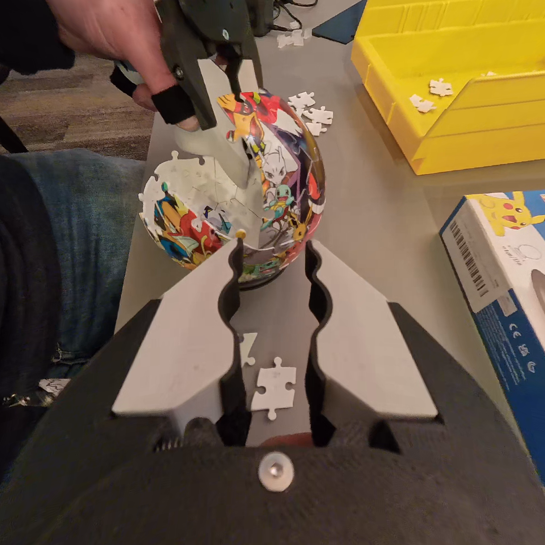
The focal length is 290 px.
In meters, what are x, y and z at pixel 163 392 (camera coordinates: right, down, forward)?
(-0.025, 0.027, 0.067)

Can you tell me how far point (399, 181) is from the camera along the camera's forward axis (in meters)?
0.30

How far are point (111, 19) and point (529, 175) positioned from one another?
395mm

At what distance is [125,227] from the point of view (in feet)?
1.08

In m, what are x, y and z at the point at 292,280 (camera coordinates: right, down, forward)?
(0.017, 0.006, 0.248)

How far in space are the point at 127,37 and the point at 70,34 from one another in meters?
0.06

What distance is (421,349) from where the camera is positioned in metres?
0.08

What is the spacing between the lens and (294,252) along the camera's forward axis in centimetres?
17.7

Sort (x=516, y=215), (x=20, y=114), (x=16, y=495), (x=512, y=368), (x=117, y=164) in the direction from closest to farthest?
1. (x=16, y=495)
2. (x=512, y=368)
3. (x=516, y=215)
4. (x=117, y=164)
5. (x=20, y=114)

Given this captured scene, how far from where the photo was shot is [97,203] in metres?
0.32

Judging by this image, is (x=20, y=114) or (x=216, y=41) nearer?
(x=216, y=41)

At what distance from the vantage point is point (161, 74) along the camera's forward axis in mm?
198

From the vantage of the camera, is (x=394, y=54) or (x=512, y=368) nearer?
(x=512, y=368)

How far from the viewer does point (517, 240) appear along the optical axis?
204mm

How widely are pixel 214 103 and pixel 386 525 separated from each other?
232 millimetres

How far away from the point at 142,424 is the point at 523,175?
0.40m

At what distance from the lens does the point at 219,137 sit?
0.21 meters

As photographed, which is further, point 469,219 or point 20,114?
point 20,114

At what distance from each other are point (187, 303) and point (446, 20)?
47.5 centimetres

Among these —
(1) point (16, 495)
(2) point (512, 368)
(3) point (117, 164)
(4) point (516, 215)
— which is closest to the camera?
(1) point (16, 495)

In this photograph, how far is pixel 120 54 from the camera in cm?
20.4

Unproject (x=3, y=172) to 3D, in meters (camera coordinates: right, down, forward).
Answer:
(-0.256, -0.096, 0.279)

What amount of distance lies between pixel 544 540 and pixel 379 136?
1.204 ft
